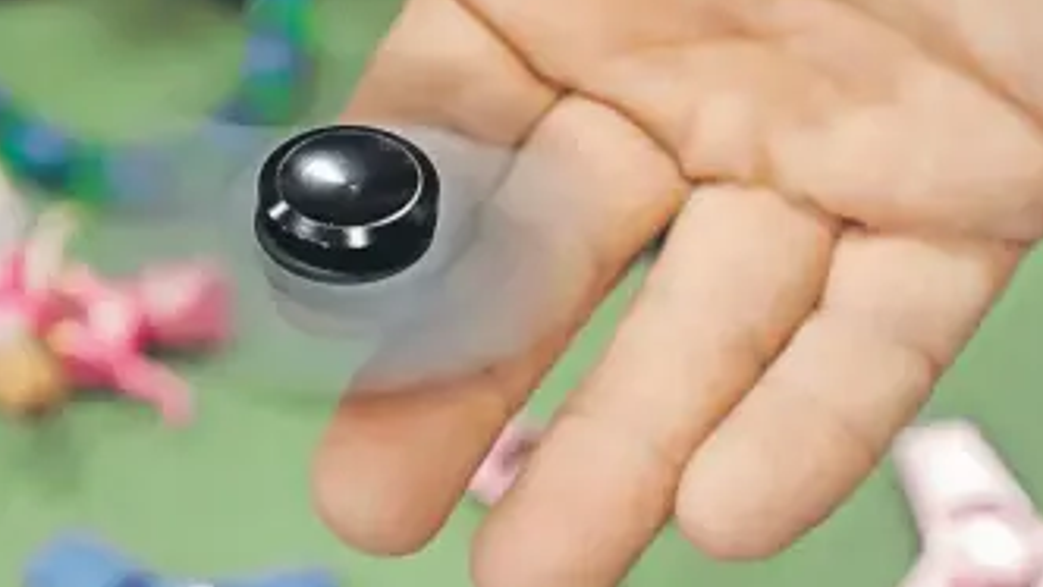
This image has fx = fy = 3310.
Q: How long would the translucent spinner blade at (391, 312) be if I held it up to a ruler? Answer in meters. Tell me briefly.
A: Roughly 0.065 m.
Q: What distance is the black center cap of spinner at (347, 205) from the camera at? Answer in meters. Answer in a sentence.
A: The black center cap of spinner at (347, 205) sits about 0.422 m away.
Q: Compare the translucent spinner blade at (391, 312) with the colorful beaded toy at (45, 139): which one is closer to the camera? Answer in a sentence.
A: The translucent spinner blade is closest.
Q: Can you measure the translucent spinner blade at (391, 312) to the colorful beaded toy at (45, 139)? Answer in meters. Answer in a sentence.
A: The distance is about 0.259 m.
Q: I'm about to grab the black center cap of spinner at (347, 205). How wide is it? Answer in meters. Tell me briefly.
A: About 0.023 m across.
